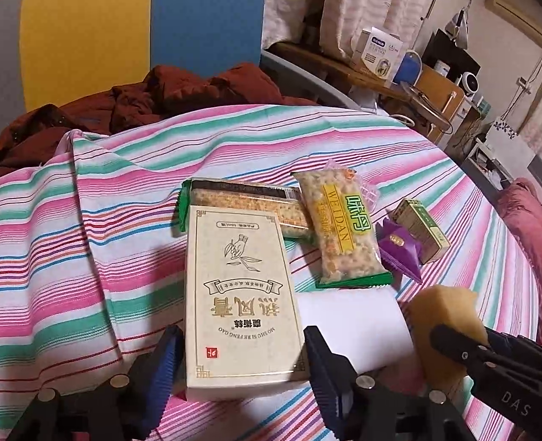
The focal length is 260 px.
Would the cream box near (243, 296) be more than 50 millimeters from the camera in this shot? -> Yes
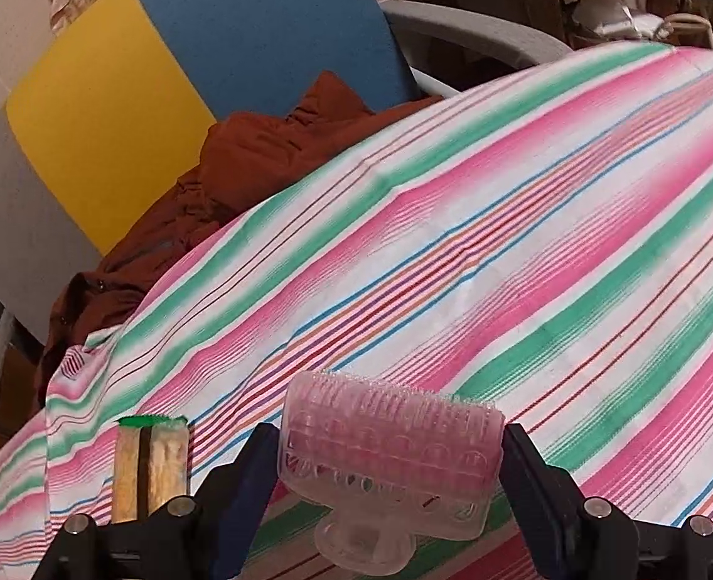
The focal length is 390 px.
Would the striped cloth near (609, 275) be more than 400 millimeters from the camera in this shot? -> No
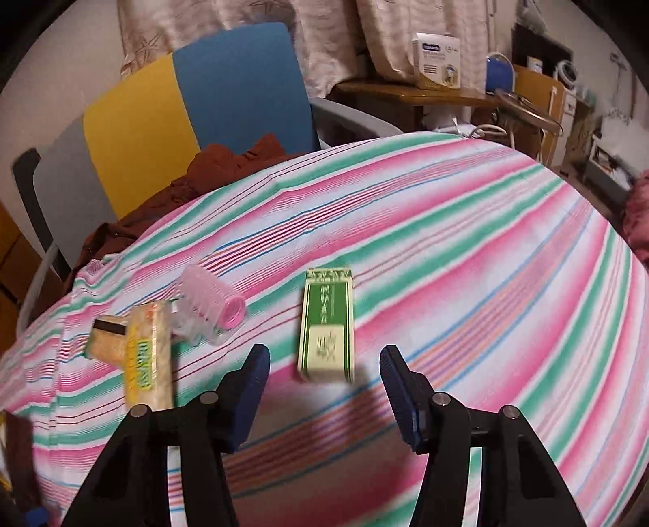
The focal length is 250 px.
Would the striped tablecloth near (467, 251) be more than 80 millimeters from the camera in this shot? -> Yes
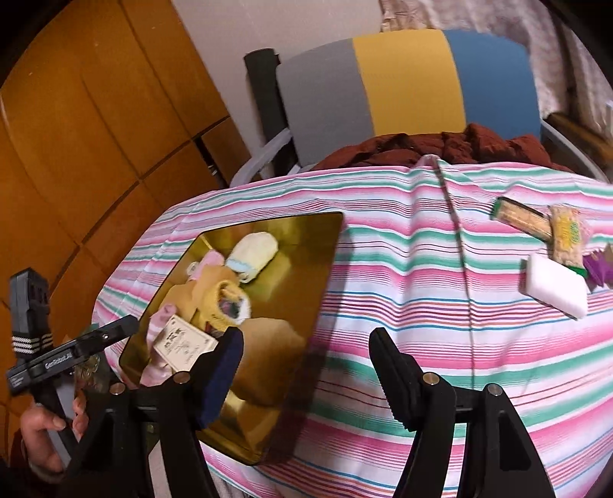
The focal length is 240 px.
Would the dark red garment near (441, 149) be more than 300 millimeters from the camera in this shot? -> Yes
